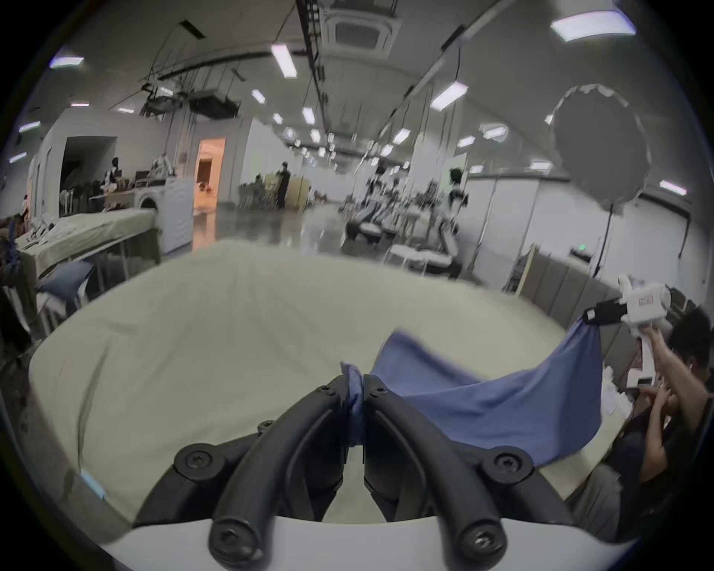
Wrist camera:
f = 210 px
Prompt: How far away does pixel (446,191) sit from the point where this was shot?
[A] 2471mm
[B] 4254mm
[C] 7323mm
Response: [A] 2471mm

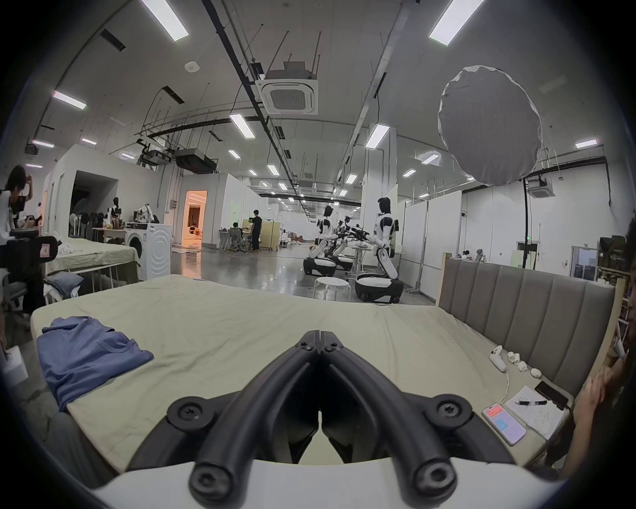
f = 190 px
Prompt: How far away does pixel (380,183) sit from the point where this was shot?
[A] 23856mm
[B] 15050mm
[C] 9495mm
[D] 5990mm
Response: [D] 5990mm

